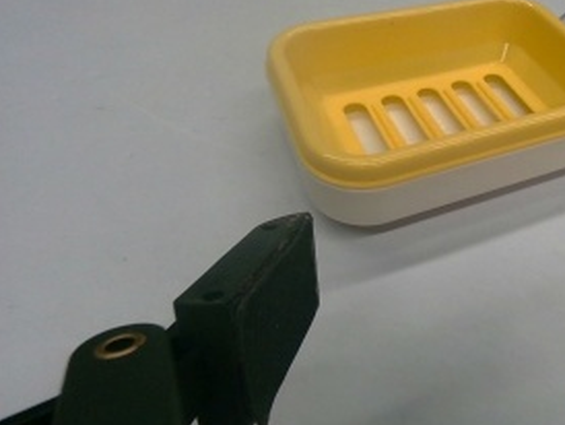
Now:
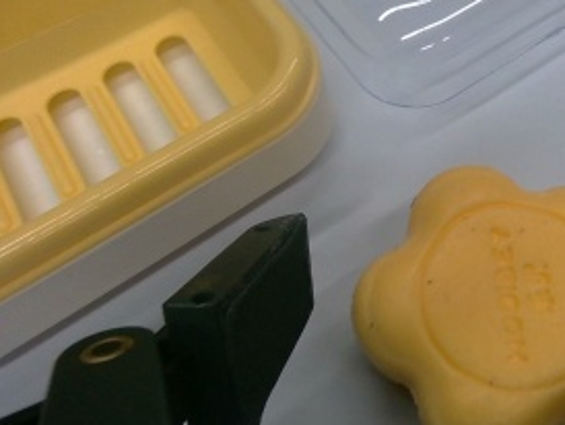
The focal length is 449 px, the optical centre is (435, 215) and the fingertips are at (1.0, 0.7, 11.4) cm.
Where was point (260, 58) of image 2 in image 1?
out of view
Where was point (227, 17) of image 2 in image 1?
[543, 67]
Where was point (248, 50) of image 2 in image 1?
[558, 85]
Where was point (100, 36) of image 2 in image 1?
[451, 64]
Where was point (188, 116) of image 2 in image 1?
[506, 115]
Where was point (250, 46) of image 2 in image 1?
[563, 82]
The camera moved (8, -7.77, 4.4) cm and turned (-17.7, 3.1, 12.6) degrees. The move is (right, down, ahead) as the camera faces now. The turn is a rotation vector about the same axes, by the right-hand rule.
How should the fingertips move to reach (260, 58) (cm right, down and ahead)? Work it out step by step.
In image 1: out of view, so can't triangulate
Depth by eye ≈ 12.6 cm
Right of the camera = (x - centre x) * depth / focal length = (260 - 435) * 12.6 / 449 = -4.9 cm
Down from the camera = (y - centre y) * depth / focal length = (58 - 215) * 12.6 / 449 = -4.4 cm
Offset = (right, down, depth) - fingertips = (-4.9, -4.4, 12.6) - (1.0, 0.7, 11.4) = (-5.9, -5.1, 1.2) cm
Would the fingertips close on that exact spot? no
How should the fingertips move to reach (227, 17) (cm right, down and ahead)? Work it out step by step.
In image 1: (543, 67)
Lens distortion: small
Without the rotation = (543, 67) rotated by (17.7, -3.1, -12.6) degrees = (477, -129)
Disparity in x = 477 - 227 = 250 px
Pixels from centre = 477 - 435 = 42 px
Depth = (focal length * move right - pixels from centre * move ahead) / disparity = (449 * 8 - 42 * 4.4) / 250 = (3592 - 184.8) / 250 = 3407.2 / 250 = 13.6 cm
Right of the camera = (x - centre x) * depth / focal length = (227 - 435) * 13.6 / 449 = -6.3 cm
Down from the camera = (y - centre y) * depth / focal length = (17 - 215) * 13.6 / 449 = -6.0 cm
Offset = (right, down, depth) - fingertips = (-6.3, -6.0, 13.6) - (1.0, 0.7, 11.4) = (-7.3, -6.7, 2.2) cm
Would the fingertips close on that exact spot? no
